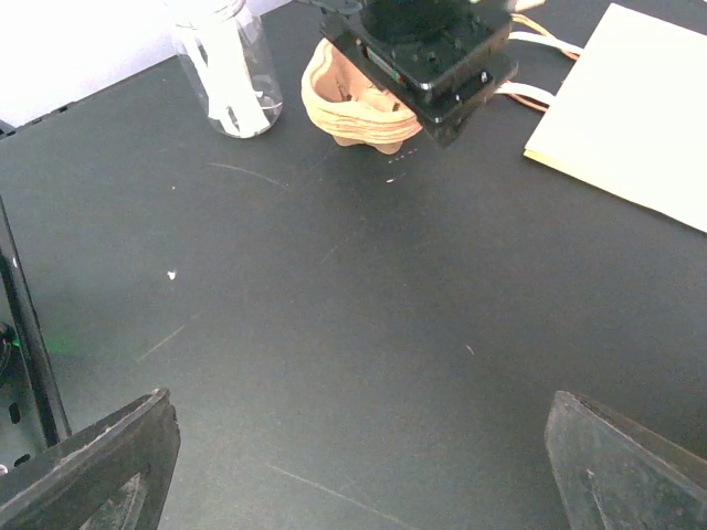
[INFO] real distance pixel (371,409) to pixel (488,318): 10.8 cm
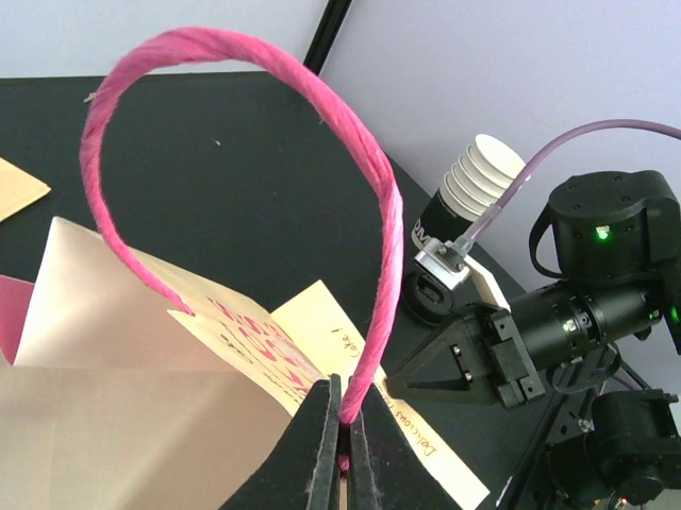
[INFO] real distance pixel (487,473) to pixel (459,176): 35.6 cm
